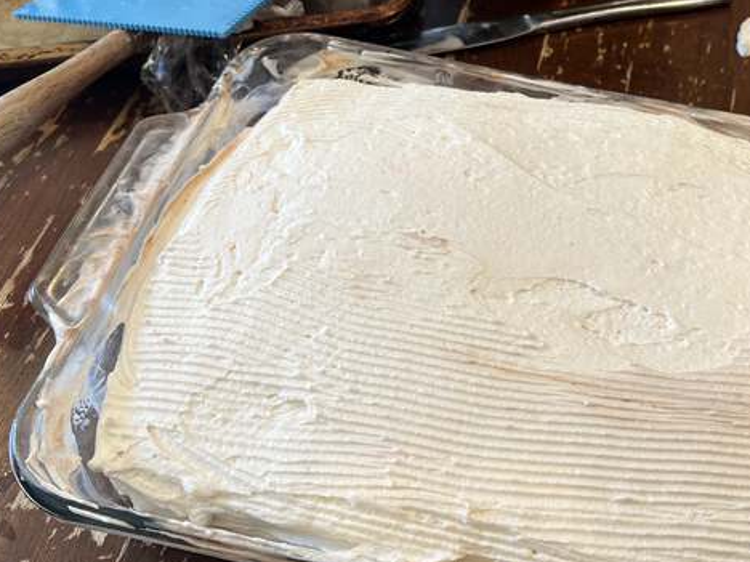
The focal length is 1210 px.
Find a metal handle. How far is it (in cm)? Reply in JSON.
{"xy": [635, 7], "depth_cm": 59.7}
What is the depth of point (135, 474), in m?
0.406
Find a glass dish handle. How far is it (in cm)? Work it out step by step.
Position in the image: (108, 221)
Edges: (45, 319), (175, 114)
Size in pixels = √((175 - 45)² + (319 - 114)²) = 243 px
Actual size ≈ 9.2 cm
Distance = focal length · actual size / size in pixels = 1210 · 9.2 / 243 = 45.8 cm
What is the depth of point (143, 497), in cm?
40.7
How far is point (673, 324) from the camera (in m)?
0.416
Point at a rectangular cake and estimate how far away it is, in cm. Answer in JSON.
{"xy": [540, 356], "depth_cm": 41.0}
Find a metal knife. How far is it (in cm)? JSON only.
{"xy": [563, 18], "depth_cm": 59.0}
